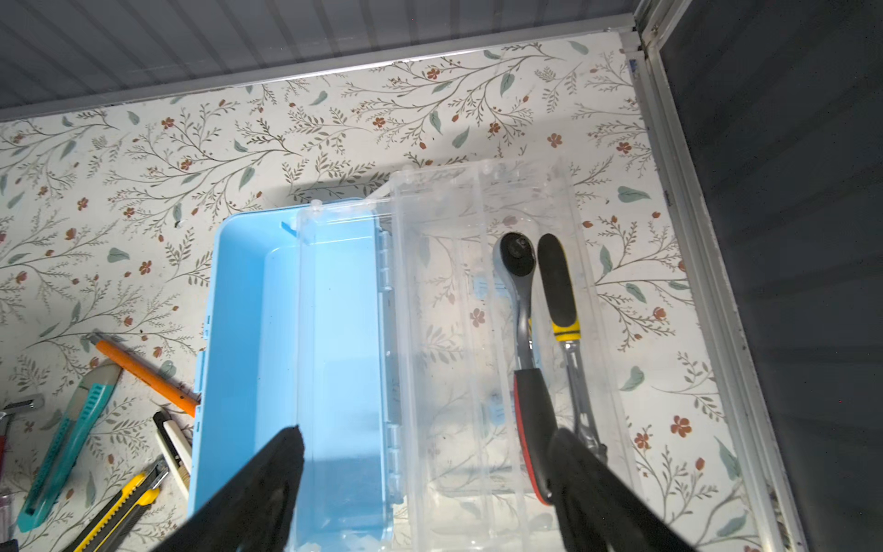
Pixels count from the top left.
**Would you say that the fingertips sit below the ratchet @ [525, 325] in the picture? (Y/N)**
Y

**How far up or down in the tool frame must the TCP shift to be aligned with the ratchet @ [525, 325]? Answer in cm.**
2.8 centimetres down

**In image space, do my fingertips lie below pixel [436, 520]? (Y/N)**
N

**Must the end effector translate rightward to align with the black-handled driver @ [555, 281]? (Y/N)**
Y

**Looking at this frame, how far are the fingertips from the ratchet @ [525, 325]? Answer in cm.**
11.8 centimetres

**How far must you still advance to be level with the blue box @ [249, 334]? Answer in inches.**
7.5 inches

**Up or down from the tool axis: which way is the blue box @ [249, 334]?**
down

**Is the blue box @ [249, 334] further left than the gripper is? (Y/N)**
Y

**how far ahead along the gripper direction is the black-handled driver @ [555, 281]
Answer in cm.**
11.0 centimetres

